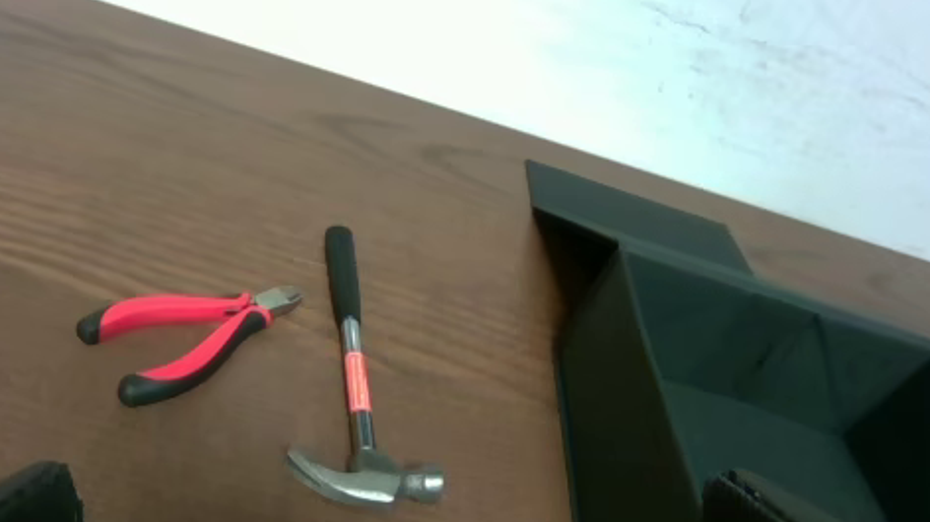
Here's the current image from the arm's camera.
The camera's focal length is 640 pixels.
Operator: To hold on to the pliers located at (251,312) for as long as possible while panning, which way should the camera go, right or left?
Robot: left
Operator: Is the pliers located at (251,312)'s pixel x-coordinate less than half the image width?
Robot: yes
Operator: If detections are sorted by top-left-origin y in ascending order, which comes first, the hammer located at (377,481) or the pliers located at (251,312)?
Robot: the pliers
